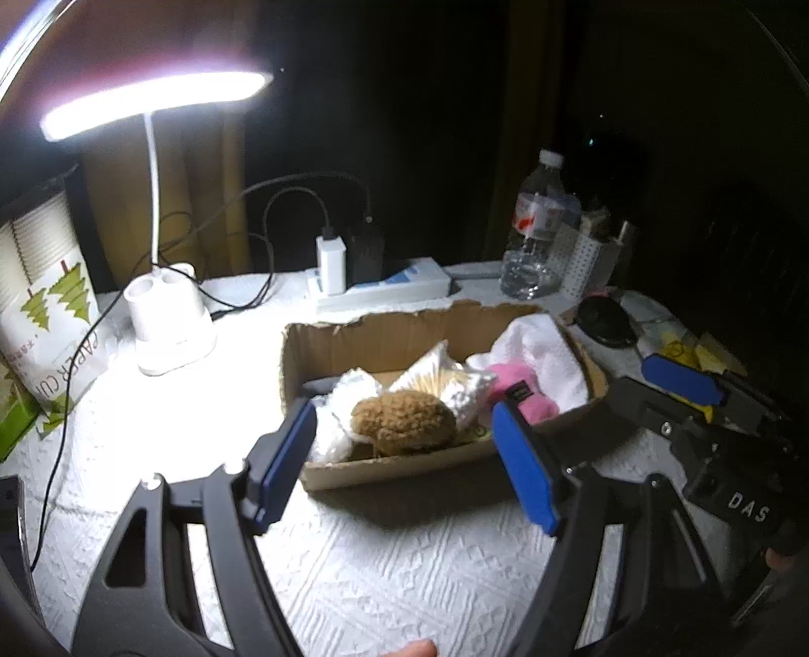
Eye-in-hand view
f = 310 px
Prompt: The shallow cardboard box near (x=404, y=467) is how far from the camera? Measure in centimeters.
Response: 18.9 centimeters

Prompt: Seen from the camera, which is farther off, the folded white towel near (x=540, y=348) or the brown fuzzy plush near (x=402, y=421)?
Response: The folded white towel

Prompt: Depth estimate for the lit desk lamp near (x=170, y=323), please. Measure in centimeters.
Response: 27.5 centimeters

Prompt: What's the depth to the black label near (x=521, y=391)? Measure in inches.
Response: 9.6 inches

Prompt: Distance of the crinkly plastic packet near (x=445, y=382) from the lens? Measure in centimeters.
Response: 23.4 centimeters

